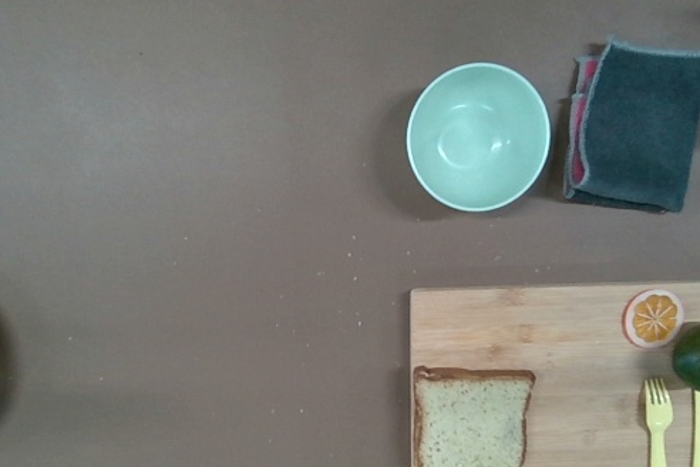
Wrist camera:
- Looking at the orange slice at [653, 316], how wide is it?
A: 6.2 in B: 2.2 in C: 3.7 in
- B
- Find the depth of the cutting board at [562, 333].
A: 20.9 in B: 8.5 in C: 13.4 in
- A
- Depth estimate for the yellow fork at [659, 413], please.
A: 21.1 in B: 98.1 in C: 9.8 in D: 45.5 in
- A
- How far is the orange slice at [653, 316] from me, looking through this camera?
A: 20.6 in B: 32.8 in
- A
